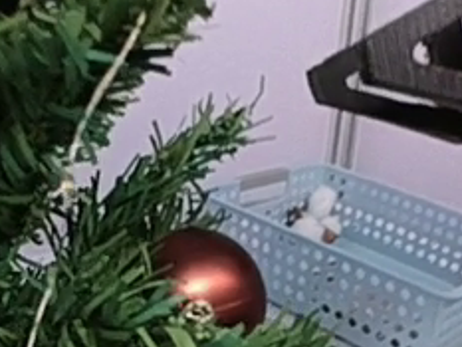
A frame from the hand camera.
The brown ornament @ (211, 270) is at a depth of eight inches.
